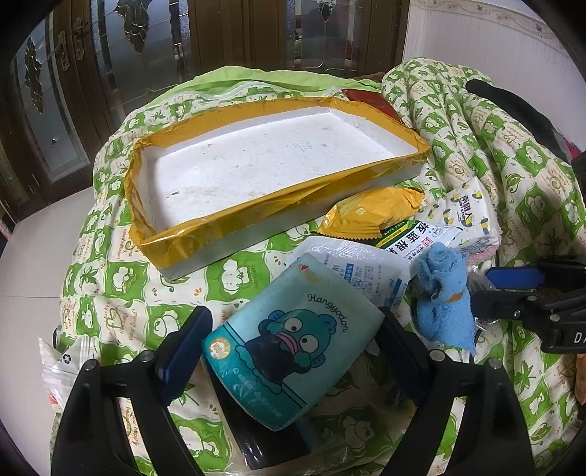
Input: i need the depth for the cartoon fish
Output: About 8.6 cm
